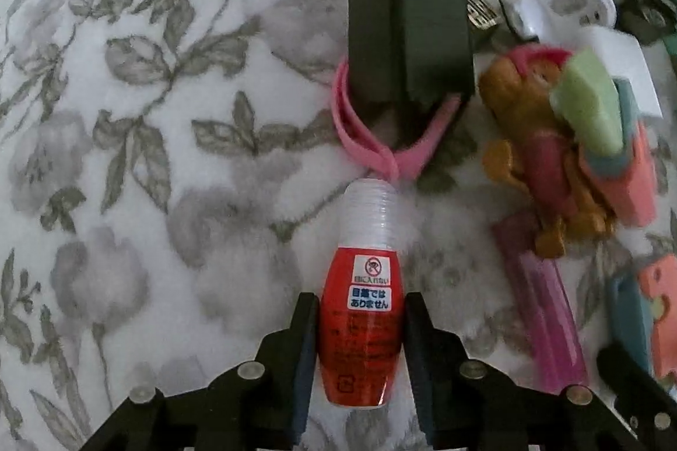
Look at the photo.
The estimated width of the red bottle is 0.024 m.
The camera is separated from the floral blanket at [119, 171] by 0.127 m.
The red bottle sits 0.103 m from the camera.
The red bottle at [362, 294] lies at a distance from the floral blanket at [119, 171] of about 0.112 m.
